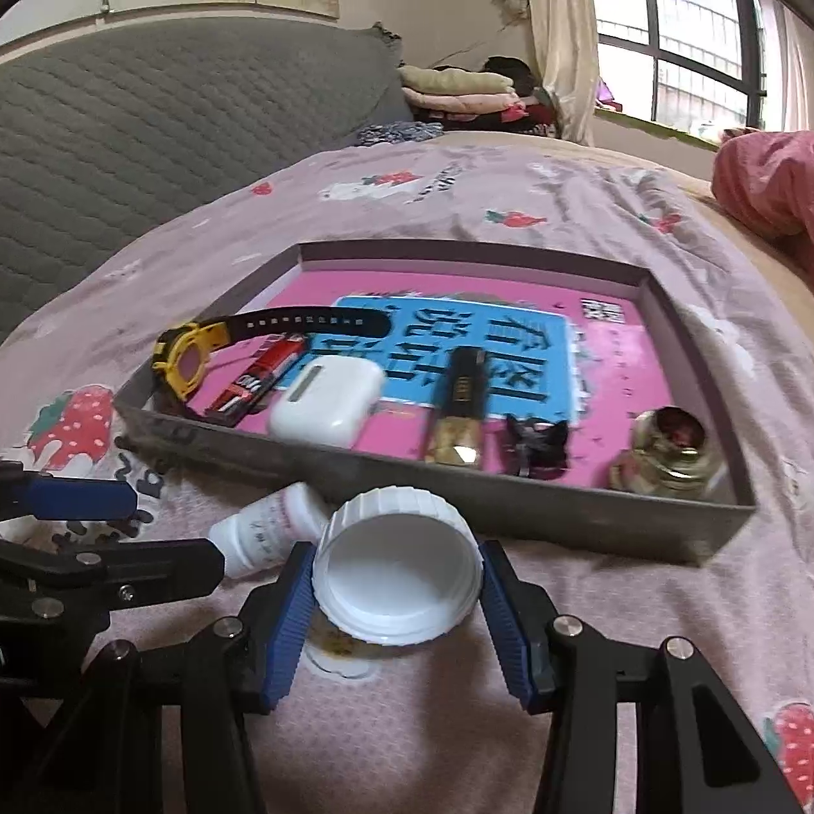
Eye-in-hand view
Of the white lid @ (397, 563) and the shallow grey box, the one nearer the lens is the white lid.
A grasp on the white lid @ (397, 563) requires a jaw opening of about 5 cm.
